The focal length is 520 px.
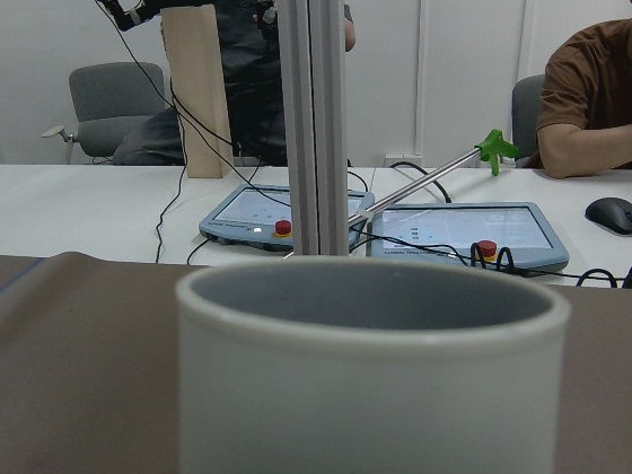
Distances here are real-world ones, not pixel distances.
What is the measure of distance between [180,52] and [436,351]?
1.192 meters

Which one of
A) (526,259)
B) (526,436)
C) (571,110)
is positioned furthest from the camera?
(571,110)

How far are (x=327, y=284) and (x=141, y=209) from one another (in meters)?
1.023

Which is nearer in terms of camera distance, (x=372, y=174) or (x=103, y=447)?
(x=103, y=447)

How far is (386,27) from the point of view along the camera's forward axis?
2.258 m

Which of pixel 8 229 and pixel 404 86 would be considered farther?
pixel 404 86

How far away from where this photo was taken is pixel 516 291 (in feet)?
0.677

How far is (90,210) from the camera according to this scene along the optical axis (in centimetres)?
114.0

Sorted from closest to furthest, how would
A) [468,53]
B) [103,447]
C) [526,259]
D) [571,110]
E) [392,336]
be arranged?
[392,336] → [103,447] → [526,259] → [571,110] → [468,53]

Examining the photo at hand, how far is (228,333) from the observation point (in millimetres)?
103

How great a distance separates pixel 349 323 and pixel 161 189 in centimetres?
112.6

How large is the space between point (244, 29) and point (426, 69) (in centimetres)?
109.1

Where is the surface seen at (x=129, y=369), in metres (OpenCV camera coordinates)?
(-0.179, 0.127, 0.498)

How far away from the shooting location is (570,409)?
432 mm

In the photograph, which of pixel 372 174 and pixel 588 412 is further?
pixel 372 174

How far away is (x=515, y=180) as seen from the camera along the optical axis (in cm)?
116.0

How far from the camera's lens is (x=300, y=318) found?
0.581 feet

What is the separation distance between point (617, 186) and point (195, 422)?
1196 millimetres

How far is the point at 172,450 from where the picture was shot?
40.9 cm

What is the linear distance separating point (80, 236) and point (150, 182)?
296 millimetres

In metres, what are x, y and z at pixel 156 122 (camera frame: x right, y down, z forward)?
(-0.463, -0.333, 1.497)

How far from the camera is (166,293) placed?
24.23 inches

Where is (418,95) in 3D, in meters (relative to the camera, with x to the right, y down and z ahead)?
(0.463, -0.644, 2.374)
